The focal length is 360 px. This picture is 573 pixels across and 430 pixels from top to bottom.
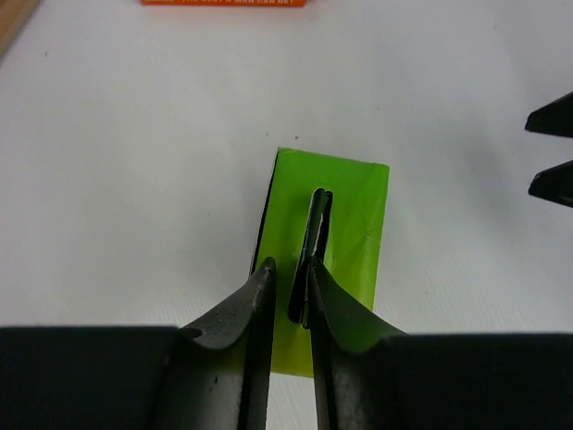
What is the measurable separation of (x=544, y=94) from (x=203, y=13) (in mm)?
395

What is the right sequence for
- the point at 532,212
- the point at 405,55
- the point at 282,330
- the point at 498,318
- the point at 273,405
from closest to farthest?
1. the point at 282,330
2. the point at 273,405
3. the point at 498,318
4. the point at 532,212
5. the point at 405,55

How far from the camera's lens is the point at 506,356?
32 millimetres

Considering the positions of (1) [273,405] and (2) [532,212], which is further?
(2) [532,212]

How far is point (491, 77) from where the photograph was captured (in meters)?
0.406

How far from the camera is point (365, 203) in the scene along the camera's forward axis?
0.163m

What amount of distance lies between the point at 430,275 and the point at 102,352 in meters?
0.352

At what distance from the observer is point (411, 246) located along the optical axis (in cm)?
35.0

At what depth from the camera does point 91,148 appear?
13.45 inches

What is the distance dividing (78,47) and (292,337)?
37.4 cm

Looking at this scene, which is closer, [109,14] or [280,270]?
[280,270]

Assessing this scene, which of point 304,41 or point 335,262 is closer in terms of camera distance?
point 335,262

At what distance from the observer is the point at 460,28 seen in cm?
41.8

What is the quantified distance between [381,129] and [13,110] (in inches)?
14.09

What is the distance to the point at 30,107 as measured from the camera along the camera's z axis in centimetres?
34.5

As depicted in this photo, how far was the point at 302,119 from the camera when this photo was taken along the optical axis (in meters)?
0.371

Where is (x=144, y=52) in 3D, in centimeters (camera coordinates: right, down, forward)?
(-14.4, -16.6, 37.1)

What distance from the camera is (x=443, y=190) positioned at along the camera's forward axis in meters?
0.367

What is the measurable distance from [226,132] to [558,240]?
14.11 inches

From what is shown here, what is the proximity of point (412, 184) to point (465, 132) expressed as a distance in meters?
0.089

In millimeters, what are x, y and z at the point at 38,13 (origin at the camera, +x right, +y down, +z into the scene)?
(-250, -203, 369)

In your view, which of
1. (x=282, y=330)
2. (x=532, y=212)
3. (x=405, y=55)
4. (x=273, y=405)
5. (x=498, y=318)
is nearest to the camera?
(x=282, y=330)

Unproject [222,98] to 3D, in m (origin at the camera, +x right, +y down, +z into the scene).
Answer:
(-0.064, -0.117, 0.367)
